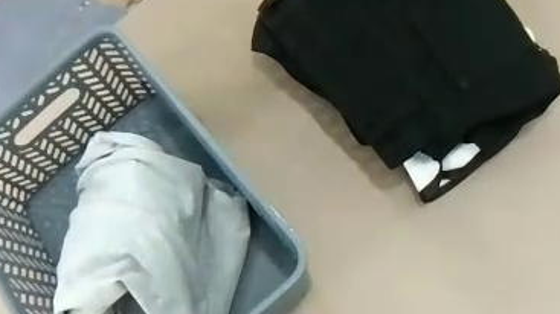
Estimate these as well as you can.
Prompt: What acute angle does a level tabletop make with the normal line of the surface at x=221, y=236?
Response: 65°

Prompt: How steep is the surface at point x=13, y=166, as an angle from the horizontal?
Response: 87°

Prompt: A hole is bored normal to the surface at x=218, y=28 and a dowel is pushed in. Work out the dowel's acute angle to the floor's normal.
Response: 0°

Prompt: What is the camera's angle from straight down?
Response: 23°

